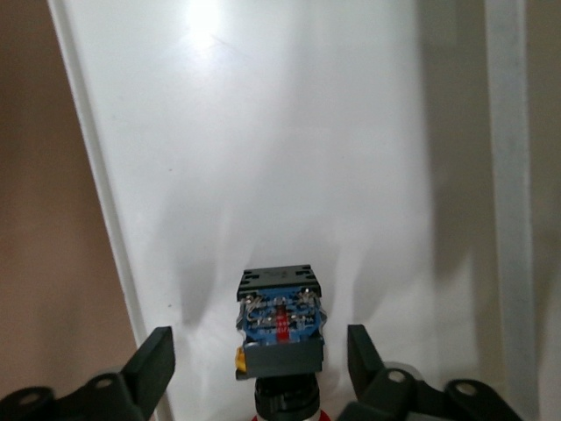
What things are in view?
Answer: Two black gripper fingers, a black and blue electrical component, a white surface, a brown surface
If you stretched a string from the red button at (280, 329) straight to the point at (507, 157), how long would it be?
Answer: 129 mm
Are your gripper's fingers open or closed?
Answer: They are open, with a gap between them.
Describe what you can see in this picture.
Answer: Your two black gripper fingers are on either side of a small black and blue electrical component with a bit of red at its base, in front of a shiny white surface with a brown area to the left.
